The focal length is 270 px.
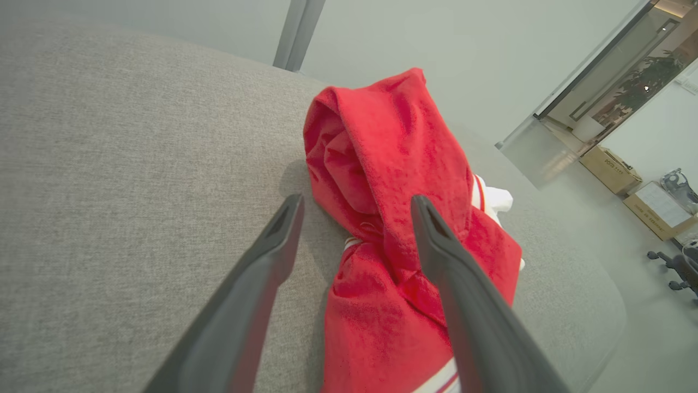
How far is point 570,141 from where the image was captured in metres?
3.105

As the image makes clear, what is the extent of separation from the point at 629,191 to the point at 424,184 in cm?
352.6

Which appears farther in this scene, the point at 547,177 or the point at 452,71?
the point at 547,177

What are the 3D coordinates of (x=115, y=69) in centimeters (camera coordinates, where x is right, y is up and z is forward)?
(-18.3, 9.4, 20.2)

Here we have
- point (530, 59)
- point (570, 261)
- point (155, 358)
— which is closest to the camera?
point (155, 358)

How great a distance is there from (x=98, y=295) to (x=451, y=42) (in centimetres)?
88.0

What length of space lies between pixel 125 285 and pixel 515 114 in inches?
45.34

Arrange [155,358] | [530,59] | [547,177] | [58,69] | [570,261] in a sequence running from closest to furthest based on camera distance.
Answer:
[155,358], [58,69], [570,261], [530,59], [547,177]

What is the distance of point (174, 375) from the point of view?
0.169 ft

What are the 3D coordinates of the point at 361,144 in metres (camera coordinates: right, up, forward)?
(0.007, 0.023, 0.141)

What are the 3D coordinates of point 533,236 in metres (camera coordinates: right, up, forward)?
(0.252, -0.065, 0.356)

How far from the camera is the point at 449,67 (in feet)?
2.627

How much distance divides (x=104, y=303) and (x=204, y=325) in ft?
0.305

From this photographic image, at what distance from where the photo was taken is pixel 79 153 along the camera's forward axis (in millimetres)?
147

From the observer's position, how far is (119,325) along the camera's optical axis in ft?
0.364

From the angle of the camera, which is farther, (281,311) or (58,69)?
(58,69)

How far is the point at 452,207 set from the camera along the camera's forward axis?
15.3 centimetres

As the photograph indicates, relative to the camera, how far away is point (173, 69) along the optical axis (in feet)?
0.772

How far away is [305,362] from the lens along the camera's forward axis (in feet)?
0.447

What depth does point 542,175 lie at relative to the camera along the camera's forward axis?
1980 millimetres

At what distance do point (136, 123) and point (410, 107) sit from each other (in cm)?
18.2

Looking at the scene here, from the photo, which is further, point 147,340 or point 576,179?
point 576,179

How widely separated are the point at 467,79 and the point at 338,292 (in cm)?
89.3
